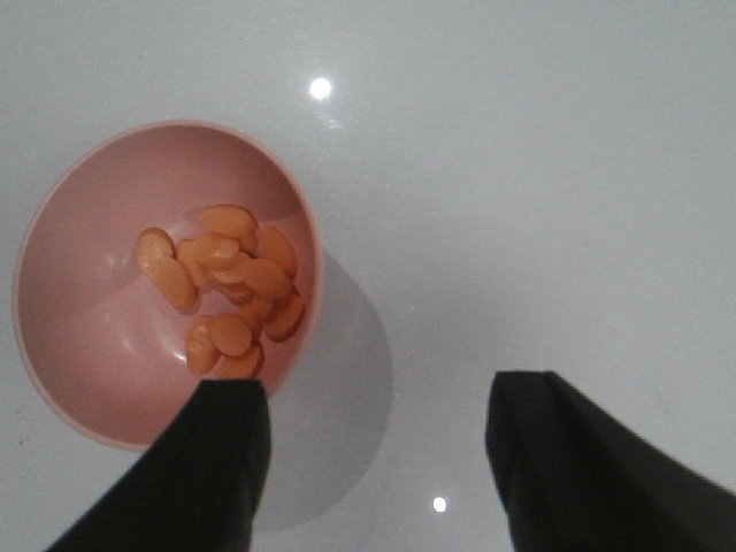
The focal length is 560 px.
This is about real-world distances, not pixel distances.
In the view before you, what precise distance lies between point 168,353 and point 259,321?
0.163 feet

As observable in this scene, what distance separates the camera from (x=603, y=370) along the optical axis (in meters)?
0.25

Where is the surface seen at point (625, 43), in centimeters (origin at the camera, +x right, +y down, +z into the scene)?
(13.1, -11.0, 28.7)

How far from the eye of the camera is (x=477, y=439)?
25.7cm

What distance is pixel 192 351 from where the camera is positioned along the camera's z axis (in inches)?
10.86

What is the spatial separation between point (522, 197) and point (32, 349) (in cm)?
23.1

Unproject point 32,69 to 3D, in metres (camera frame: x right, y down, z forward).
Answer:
(-0.202, -0.118, 0.348)

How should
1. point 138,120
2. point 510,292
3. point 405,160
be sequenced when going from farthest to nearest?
point 138,120 > point 405,160 > point 510,292

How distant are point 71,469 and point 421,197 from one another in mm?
223

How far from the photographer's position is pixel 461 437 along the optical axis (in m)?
0.26

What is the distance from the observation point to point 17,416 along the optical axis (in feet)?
0.98

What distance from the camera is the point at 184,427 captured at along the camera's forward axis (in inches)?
3.70

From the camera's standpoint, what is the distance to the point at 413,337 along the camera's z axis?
27.2cm

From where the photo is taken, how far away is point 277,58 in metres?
0.32

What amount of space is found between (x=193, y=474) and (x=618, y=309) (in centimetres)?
22.6

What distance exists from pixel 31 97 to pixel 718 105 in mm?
376

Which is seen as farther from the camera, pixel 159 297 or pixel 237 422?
pixel 159 297

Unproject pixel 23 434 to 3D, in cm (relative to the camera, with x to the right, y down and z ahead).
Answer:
(-17.7, 8.9, 29.6)

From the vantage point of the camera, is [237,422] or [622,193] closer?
[237,422]

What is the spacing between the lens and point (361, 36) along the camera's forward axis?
0.31 meters

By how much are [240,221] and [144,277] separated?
0.06 metres

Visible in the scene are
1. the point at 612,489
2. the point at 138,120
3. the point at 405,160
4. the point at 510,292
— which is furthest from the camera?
the point at 138,120

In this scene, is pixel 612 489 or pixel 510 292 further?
pixel 510 292
